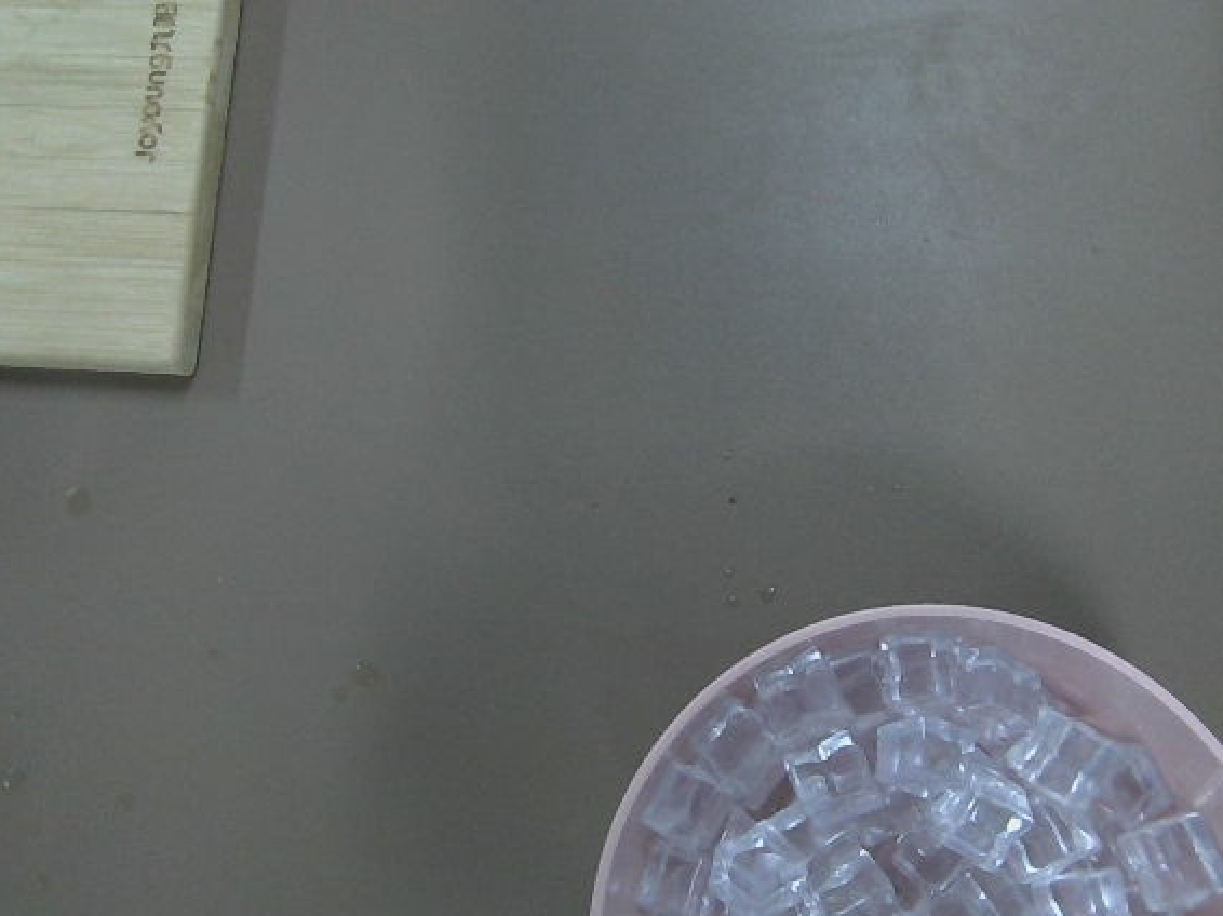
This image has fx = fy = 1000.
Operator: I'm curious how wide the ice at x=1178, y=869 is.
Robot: 0.027 meters or so.
